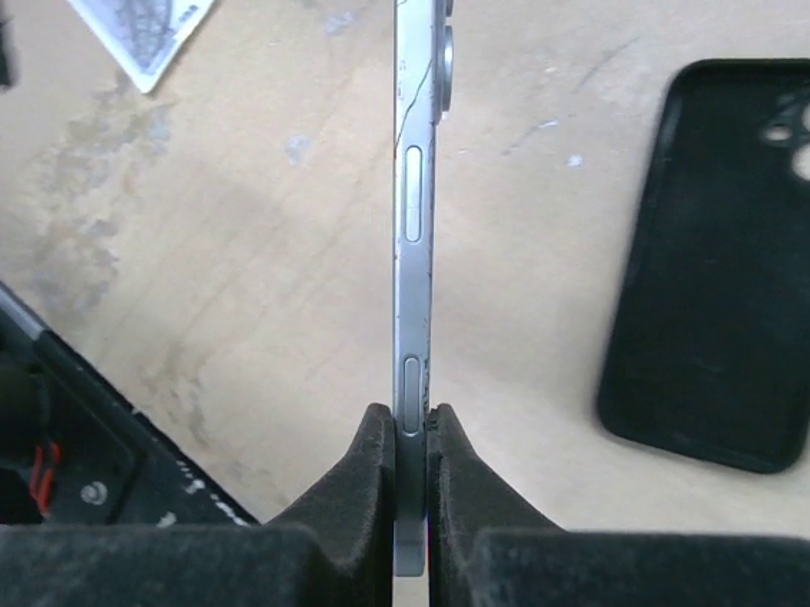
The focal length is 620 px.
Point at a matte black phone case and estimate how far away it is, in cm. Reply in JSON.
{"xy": [743, 242], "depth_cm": 23.4}
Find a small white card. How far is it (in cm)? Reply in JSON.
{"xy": [136, 36], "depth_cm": 38.8}
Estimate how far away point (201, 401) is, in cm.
34.8
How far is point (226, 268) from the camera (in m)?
0.35
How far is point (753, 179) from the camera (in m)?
0.23
